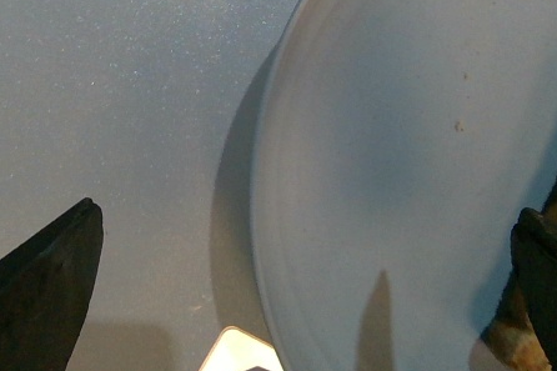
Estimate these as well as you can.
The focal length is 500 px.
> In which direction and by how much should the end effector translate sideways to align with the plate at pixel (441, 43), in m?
0.047 meters to the right to line up with the plate at pixel (441, 43).
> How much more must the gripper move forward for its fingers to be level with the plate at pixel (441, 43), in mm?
Roughly 67 millimeters.
